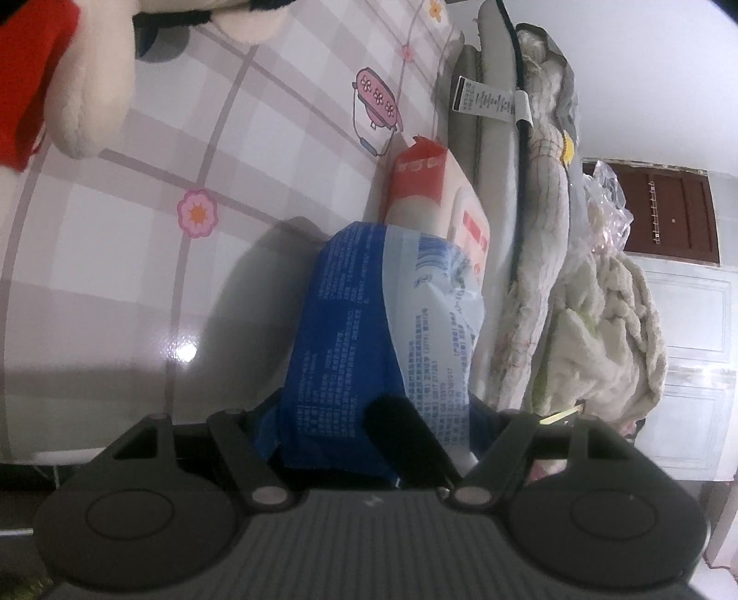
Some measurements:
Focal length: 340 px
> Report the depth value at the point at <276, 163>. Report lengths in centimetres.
About 16.7 cm.
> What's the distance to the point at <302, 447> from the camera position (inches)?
About 4.6 in.
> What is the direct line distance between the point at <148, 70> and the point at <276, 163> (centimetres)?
About 8.7 cm.
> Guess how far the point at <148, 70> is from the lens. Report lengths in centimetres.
About 9.4 cm.
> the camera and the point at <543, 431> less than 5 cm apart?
No.
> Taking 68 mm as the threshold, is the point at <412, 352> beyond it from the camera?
Yes.
